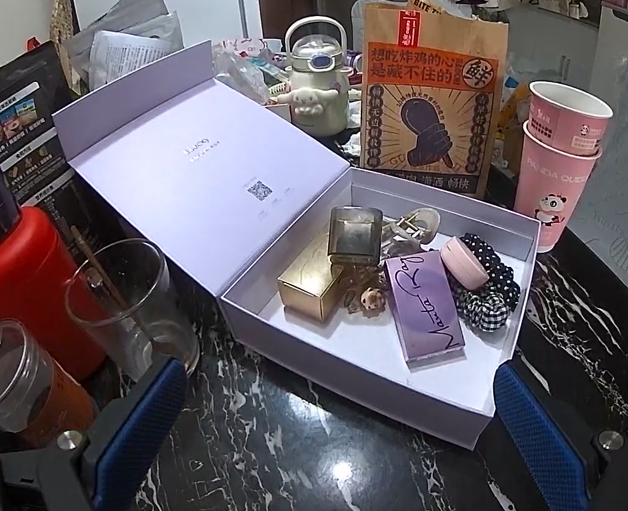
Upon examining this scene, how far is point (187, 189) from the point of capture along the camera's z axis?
0.339 metres

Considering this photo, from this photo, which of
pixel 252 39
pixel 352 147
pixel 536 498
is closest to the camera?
pixel 536 498

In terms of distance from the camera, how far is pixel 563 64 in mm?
1643

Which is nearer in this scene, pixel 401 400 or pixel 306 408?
pixel 401 400

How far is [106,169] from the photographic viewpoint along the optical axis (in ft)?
1.073

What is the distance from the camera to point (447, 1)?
1.555 metres

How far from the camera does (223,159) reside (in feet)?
1.212

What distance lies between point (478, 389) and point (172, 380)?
251 millimetres

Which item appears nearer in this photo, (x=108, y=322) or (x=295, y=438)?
(x=108, y=322)

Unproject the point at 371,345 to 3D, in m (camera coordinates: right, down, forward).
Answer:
(0.048, 0.077, 0.312)

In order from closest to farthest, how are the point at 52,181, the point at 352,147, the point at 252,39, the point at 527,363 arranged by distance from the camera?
the point at 527,363 < the point at 52,181 < the point at 352,147 < the point at 252,39

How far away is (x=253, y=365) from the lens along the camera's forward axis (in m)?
0.312

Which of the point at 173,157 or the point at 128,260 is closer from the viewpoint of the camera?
the point at 128,260

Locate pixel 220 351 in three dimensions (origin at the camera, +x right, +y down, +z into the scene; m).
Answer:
(-0.085, 0.086, 0.326)

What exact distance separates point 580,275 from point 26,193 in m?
0.592

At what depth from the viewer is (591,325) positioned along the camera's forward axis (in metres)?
0.294

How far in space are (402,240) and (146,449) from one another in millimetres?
287

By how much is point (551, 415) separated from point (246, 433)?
245mm

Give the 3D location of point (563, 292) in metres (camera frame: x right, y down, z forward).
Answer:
(0.257, 0.039, 0.328)

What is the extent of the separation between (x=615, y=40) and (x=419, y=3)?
1.499 metres

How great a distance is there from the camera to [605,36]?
106.2 centimetres

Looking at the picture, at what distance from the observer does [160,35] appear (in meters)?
0.510

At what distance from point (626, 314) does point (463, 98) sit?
0.291 m
